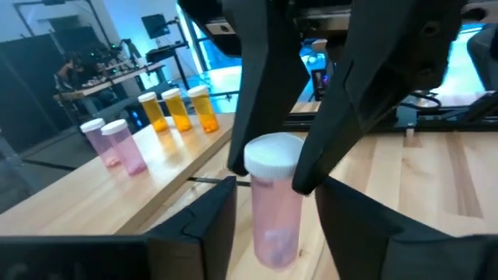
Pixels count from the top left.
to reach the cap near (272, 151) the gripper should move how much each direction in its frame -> 0.1 inches left, 0.7 inches up and 0.1 inches back, gripper frame.
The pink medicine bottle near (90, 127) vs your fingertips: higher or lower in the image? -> In the image, the pink medicine bottle near (90, 127) appears higher than the fingertips.
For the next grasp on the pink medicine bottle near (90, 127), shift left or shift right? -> left
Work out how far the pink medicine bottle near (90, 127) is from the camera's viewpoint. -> That's 12.1 inches.
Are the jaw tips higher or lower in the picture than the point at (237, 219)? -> The jaw tips are higher in the picture.
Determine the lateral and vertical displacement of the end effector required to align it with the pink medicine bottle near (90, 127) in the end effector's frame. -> The alignment correction needed for the pink medicine bottle near (90, 127) in the gripper's own frame is 8.2 inches left and 1.3 inches down.
